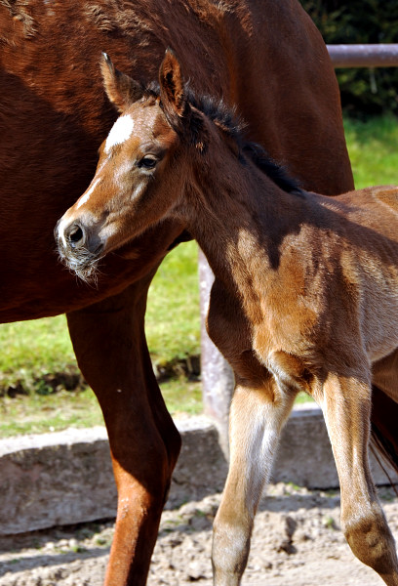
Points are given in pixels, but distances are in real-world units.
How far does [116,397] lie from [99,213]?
2.34 meters

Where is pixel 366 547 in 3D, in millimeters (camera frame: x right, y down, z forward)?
(531, 807, 5926)

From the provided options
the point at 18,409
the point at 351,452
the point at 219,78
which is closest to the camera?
the point at 351,452

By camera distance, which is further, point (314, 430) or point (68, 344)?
point (68, 344)

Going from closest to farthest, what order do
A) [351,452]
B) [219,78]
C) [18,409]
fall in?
[351,452] < [219,78] < [18,409]

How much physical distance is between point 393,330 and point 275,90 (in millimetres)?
1521

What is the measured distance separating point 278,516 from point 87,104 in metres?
3.22

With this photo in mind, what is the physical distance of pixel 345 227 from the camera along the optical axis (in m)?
6.45

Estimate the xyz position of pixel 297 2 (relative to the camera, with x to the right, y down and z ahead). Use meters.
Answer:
(0.43, -1.27, 8.18)

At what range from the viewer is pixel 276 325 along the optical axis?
5.93 m

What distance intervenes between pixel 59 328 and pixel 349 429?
277 inches

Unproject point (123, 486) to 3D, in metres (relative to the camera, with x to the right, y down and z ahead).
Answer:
(-0.31, 0.80, 7.74)

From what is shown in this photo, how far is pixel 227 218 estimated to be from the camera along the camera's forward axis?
603 cm

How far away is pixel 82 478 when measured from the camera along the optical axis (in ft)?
29.6

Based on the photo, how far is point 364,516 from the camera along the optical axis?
5777 millimetres

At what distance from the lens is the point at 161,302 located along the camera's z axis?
13633mm

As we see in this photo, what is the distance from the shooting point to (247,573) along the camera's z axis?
8.23 meters

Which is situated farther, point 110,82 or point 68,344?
point 68,344

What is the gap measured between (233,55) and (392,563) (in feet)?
7.62

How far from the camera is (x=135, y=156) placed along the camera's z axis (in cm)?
561

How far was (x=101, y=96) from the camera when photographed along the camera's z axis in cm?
634

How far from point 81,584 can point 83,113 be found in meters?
2.41

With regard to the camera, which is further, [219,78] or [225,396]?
[225,396]
